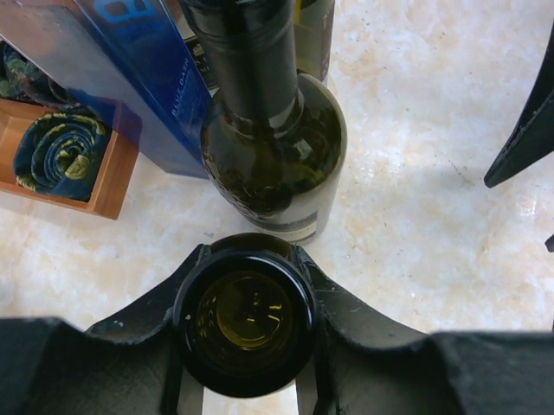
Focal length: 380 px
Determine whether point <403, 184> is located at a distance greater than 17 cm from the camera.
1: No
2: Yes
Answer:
2
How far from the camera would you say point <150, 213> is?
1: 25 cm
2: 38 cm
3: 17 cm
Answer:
2
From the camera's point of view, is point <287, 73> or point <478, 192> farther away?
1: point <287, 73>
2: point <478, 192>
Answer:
2
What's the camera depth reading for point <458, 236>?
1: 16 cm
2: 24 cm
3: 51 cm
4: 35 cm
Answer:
4
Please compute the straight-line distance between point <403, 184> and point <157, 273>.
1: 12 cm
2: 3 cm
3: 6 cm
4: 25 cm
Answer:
4
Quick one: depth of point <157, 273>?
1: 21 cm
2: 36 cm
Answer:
2
